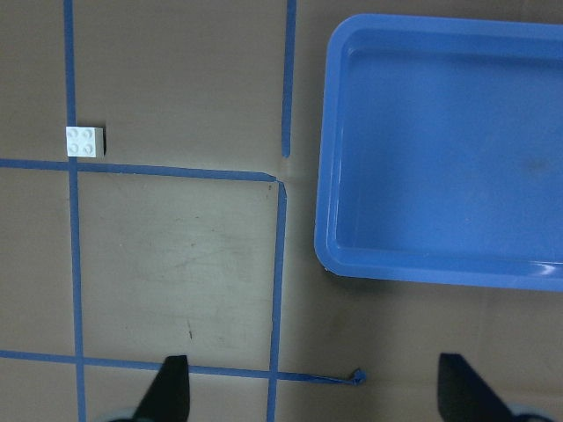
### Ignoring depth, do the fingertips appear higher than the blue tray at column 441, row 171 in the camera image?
no

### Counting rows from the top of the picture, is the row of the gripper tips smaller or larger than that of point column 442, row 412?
smaller

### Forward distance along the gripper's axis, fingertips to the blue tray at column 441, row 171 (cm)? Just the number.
30.1

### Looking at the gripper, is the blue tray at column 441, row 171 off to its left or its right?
right

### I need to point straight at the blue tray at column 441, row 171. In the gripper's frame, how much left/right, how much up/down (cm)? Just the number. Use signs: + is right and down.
15.9, -6.9

